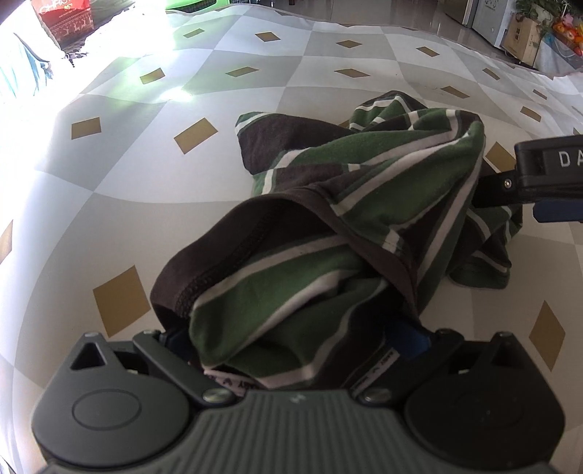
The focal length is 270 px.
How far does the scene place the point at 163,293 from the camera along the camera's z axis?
0.103 m

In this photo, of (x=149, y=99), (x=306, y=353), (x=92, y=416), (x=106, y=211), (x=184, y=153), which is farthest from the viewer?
(x=149, y=99)

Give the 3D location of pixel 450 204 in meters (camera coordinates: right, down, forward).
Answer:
(0.074, -0.023, 0.115)

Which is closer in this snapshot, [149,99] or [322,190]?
[322,190]

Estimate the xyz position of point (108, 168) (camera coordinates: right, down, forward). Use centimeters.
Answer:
(-20.5, -9.0, 23.3)

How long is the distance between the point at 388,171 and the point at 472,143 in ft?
0.156

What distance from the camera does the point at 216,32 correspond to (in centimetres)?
42.0

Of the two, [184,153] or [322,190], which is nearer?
[322,190]

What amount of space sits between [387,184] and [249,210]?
63 mm

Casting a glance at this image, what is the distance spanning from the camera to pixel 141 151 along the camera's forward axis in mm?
254

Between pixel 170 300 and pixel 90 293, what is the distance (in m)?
0.132

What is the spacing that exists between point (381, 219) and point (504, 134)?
11.58 inches

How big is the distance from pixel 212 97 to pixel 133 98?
0.148m

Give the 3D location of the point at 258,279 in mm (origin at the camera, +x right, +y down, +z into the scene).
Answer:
(-15, 11, 104)

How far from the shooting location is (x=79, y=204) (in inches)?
7.88

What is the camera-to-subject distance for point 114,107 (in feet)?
0.953

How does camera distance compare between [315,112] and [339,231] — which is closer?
[339,231]

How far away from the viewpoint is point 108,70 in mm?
344

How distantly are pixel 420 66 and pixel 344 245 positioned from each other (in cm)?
47.5

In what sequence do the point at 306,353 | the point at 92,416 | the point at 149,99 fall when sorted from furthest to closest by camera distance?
the point at 149,99 > the point at 306,353 > the point at 92,416

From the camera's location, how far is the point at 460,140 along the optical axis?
10.8 centimetres

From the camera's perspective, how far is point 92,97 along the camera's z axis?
0.287 metres

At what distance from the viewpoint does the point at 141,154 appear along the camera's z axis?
25.3cm
